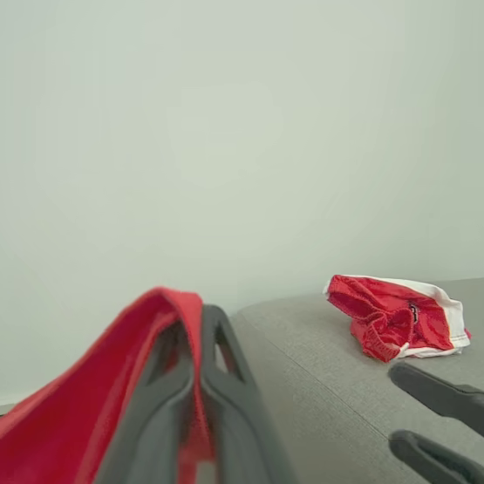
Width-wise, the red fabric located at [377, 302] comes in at 6.1 in.
